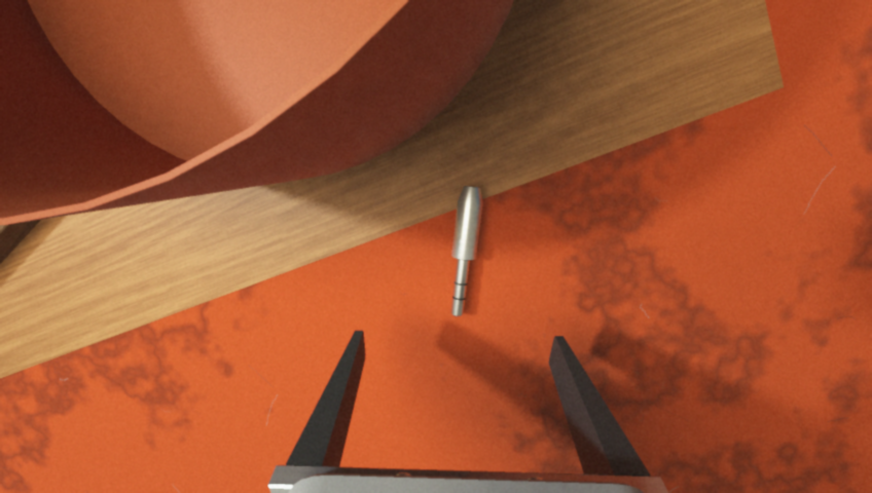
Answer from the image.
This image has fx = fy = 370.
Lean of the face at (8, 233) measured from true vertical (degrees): 1°
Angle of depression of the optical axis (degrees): 78°
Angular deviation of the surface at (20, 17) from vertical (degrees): 3°
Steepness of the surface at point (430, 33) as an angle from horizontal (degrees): 87°
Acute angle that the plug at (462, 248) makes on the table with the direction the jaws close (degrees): 86°
